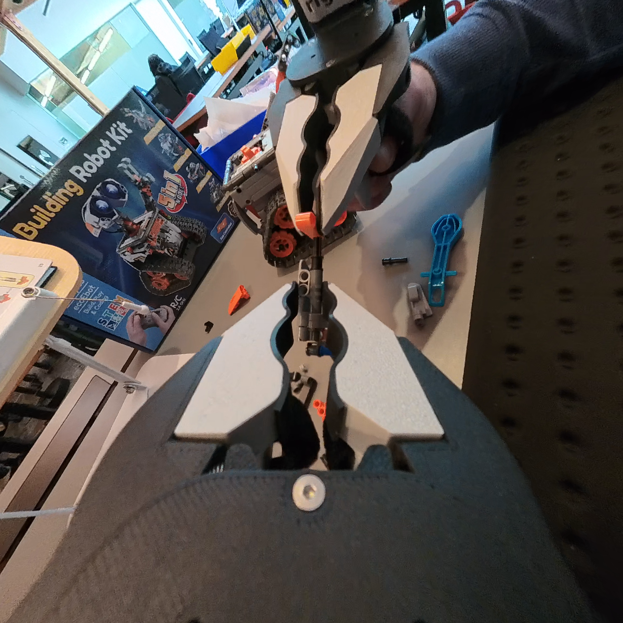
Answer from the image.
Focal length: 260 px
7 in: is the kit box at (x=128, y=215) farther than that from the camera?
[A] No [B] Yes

B

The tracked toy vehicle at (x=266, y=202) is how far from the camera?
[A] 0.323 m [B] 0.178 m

A

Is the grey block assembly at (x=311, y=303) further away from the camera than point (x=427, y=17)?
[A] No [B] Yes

A

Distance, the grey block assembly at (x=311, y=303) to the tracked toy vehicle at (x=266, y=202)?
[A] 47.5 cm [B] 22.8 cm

B

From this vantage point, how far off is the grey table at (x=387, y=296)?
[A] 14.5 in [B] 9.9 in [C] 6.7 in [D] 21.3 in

B

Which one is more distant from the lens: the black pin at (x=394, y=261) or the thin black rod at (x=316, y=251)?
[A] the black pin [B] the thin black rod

A

